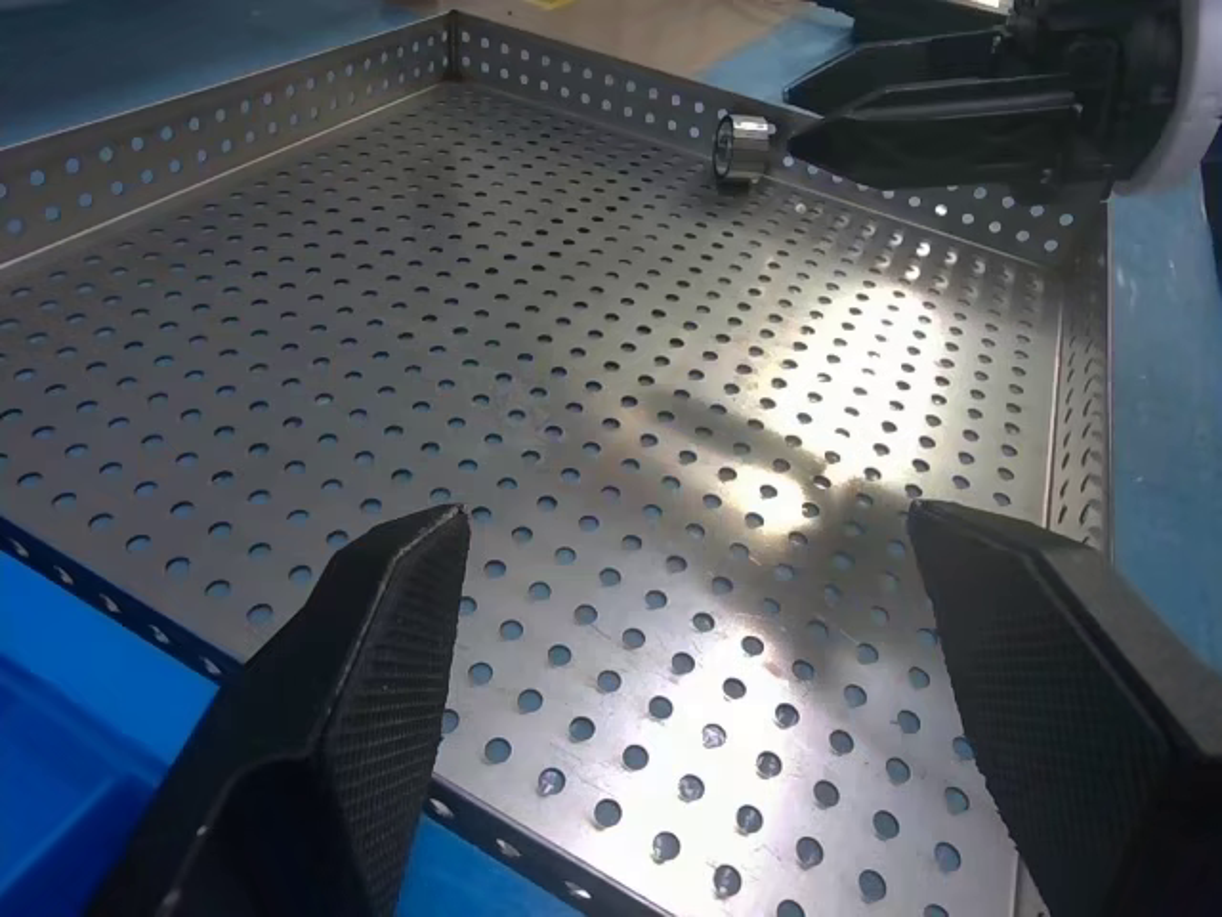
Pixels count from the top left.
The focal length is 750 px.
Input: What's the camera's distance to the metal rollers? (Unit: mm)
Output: 405
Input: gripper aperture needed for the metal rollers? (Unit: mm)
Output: 34
